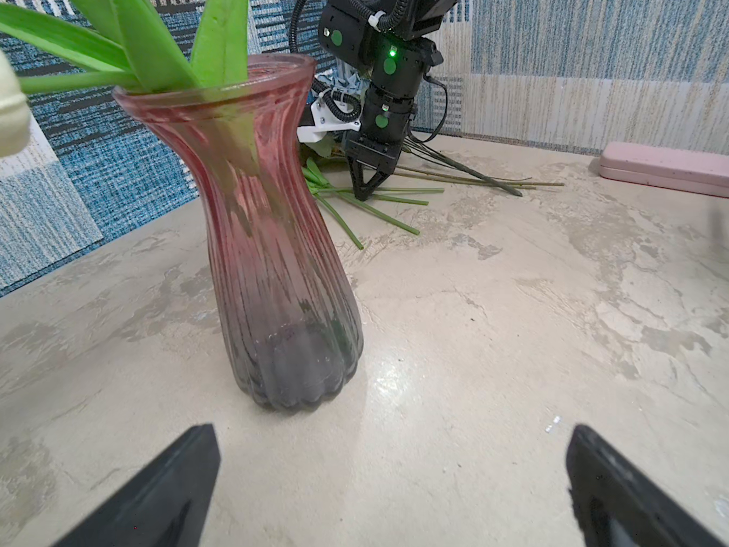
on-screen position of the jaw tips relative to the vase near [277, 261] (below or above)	below
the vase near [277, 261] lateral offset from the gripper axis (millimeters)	left: 64
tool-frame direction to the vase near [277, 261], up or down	down
